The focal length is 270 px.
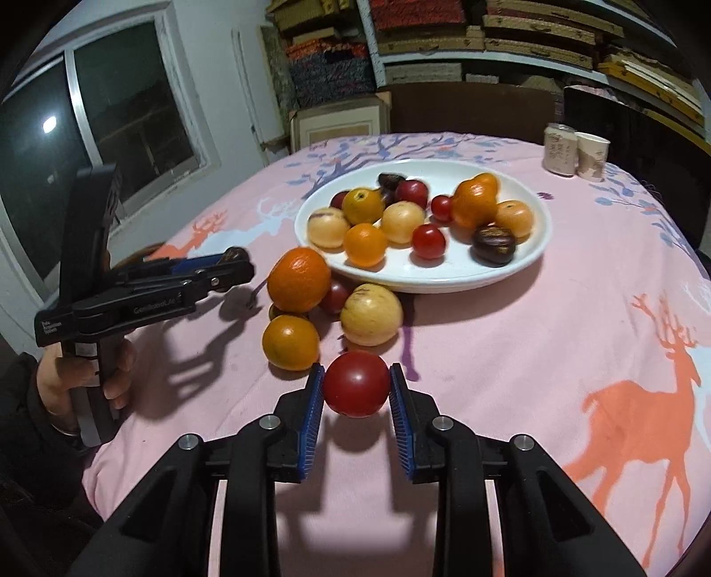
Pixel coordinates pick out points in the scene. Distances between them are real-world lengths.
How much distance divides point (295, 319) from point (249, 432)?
0.347 ft

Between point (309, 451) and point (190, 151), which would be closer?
point (309, 451)

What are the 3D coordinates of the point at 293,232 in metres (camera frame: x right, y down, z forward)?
(-0.079, -0.086, 0.323)

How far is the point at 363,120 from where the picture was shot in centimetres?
120.8

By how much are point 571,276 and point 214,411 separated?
0.31 metres

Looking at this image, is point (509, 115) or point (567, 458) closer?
point (567, 458)

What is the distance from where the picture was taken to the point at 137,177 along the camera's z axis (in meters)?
0.91

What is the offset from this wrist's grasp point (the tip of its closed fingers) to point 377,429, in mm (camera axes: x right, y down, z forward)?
(10, 35, 13)

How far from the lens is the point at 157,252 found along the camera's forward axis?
1.212 ft

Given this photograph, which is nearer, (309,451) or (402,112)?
(309,451)

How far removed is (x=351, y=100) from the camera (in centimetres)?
119.4

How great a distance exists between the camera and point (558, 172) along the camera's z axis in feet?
1.13

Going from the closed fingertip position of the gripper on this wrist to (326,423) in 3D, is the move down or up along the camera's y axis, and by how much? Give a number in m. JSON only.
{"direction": "down", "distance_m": 0.035}

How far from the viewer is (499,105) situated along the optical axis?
2.915ft

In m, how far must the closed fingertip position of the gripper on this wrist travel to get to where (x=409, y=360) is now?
0.05

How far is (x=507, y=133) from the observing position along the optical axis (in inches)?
37.71

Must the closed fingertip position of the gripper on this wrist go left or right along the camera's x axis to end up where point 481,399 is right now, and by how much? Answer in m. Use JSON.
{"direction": "right", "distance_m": 0.070}

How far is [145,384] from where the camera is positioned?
19.1cm

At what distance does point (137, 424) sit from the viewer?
15.8 cm

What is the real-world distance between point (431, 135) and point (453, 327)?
58.0 cm

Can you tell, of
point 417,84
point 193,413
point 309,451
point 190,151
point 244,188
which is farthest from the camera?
point 190,151

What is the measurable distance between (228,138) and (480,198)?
1.50 meters

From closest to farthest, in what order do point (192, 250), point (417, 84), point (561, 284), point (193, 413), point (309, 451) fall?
point (309, 451) < point (193, 413) < point (561, 284) < point (192, 250) < point (417, 84)

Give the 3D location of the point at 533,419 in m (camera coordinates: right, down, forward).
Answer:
(0.099, 0.066, 0.121)

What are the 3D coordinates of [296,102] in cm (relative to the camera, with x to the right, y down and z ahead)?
(-40.1, -131.9, 141.6)

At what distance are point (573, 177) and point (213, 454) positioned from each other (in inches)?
22.87

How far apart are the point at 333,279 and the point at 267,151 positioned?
1.61m
